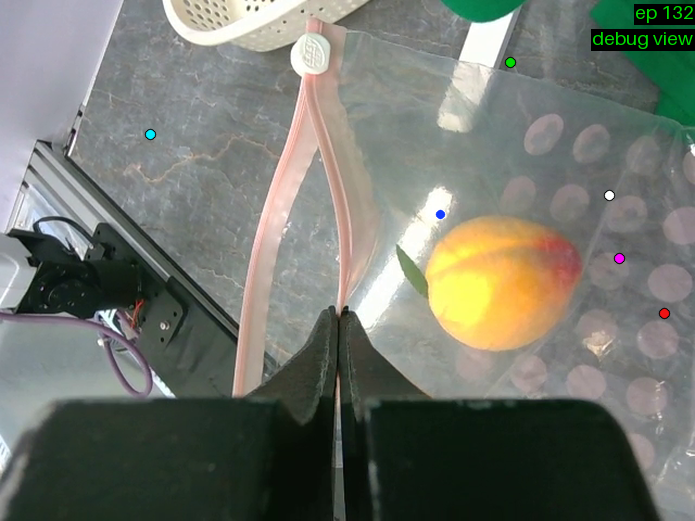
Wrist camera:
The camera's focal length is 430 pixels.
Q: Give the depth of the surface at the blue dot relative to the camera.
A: About 34.0cm from the camera.
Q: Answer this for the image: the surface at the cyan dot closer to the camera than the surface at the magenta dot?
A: no
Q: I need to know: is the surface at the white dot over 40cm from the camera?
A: no
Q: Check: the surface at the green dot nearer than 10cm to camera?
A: no
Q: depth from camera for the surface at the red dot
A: It's about 28.9cm away.
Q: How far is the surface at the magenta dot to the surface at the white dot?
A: Approximately 4.6cm.
